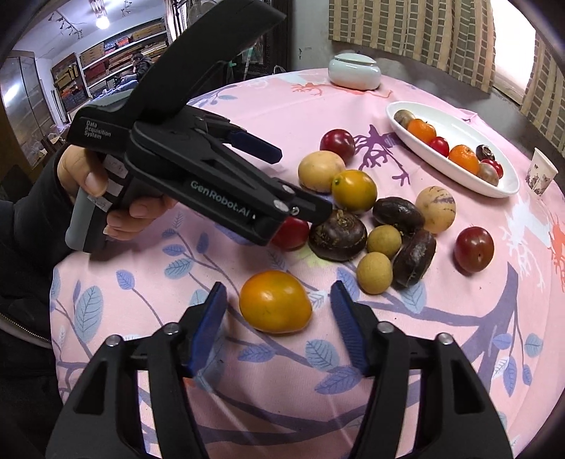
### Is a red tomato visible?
yep

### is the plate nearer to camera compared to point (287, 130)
yep

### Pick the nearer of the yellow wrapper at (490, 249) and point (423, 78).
The camera can't see the yellow wrapper from here.

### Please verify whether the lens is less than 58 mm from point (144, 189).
nope

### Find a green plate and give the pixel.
I can't find the green plate in this picture.

